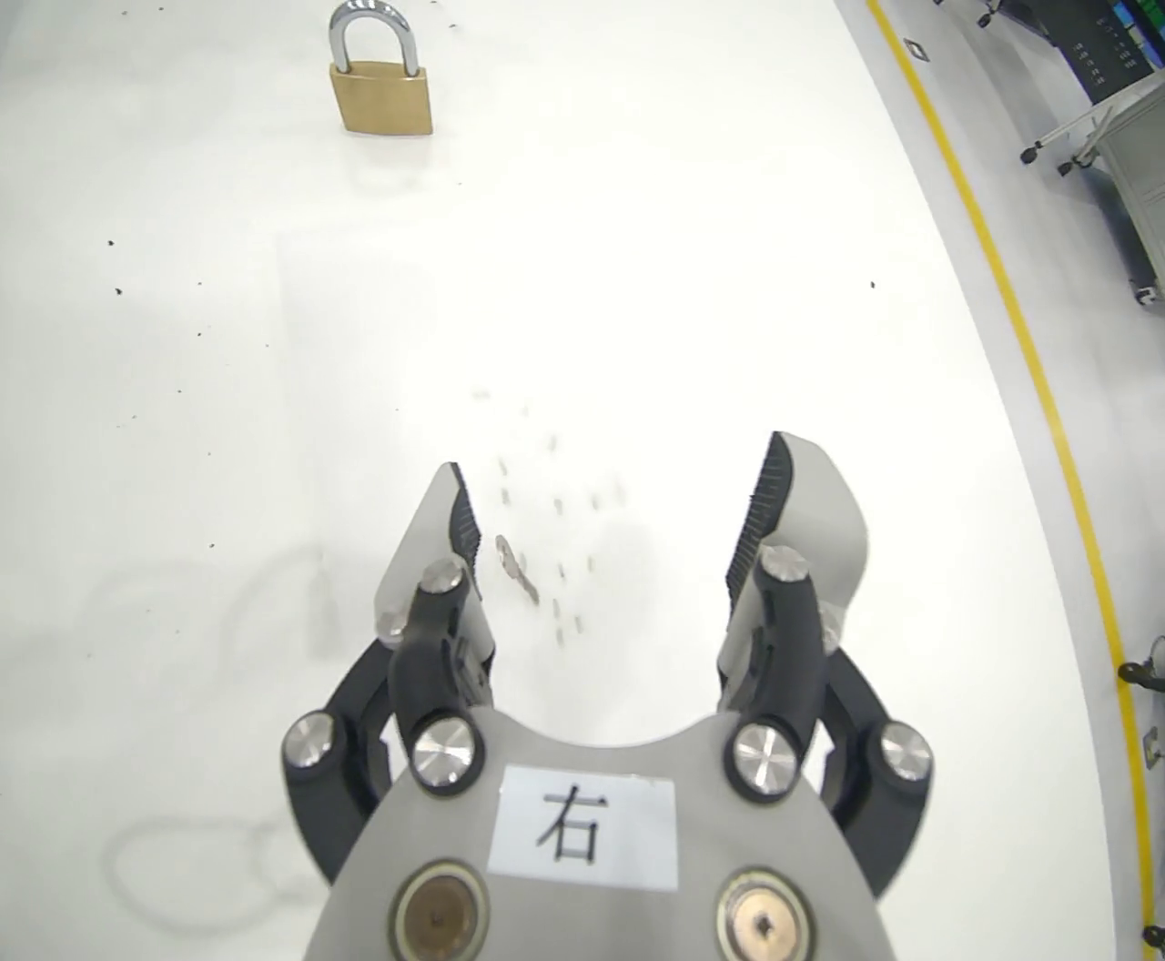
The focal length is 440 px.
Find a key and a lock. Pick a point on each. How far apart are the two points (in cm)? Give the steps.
Key: pixel (517, 569), depth: about 19.4 cm
Lock: pixel (382, 93), depth: about 20.5 cm
Gap across the image: about 24.3 cm
Depth gap = 20.5 - 19.4 = 1.1 cm
Straight-line distance = sqrt(gap across the image^2 + depth gap^2) = sqrt(24.3^2 + 1.1^2) = 24.3 cm
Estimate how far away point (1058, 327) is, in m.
1.617
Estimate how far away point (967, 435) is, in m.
0.283
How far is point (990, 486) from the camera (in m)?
0.279
